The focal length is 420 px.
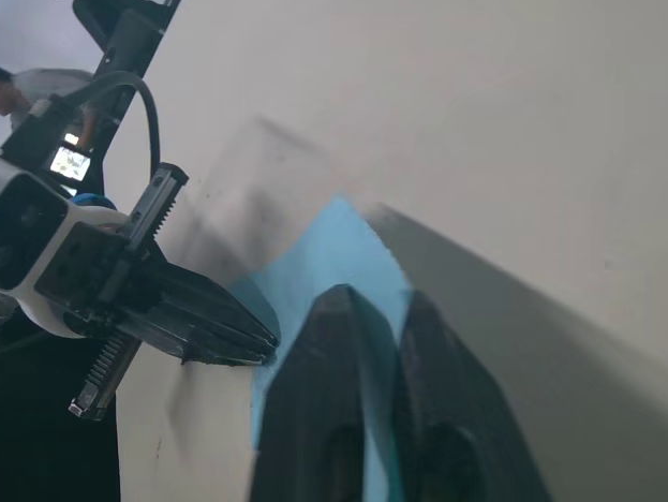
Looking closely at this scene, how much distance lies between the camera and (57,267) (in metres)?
0.180

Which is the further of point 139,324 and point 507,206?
point 139,324

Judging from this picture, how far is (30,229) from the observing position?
0.559 ft

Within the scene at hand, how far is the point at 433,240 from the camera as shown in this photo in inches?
4.64

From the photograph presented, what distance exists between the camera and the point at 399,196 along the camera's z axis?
0.135m

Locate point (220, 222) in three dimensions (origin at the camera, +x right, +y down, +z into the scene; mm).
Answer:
(-65, -16, 241)

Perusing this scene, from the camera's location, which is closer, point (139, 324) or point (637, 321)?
point (637, 321)

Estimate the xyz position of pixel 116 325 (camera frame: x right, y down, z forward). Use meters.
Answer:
(-0.096, 0.033, 0.183)

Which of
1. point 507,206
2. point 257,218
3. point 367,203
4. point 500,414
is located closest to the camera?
point 500,414

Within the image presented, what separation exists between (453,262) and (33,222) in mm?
168

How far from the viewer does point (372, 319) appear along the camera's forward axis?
80 mm

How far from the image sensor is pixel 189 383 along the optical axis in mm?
200

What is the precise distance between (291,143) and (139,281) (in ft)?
0.319

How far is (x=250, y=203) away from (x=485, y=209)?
0.462ft

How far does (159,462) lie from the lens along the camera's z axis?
196mm

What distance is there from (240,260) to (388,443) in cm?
15.7

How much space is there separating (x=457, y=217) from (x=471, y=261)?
0.014 metres

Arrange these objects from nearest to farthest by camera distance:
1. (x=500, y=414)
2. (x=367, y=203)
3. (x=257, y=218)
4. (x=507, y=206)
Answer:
(x=500, y=414) < (x=507, y=206) < (x=367, y=203) < (x=257, y=218)

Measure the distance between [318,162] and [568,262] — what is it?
4.61 inches

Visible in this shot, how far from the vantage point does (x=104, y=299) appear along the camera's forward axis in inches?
6.97

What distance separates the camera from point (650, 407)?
0.074 metres

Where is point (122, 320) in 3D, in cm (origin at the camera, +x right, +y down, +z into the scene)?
(-9.1, 3.0, 18.0)
